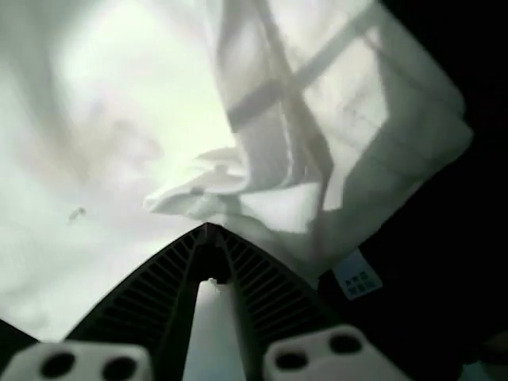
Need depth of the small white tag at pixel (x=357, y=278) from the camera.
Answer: 0.147 m.
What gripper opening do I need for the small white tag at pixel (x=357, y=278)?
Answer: 0.015 m.
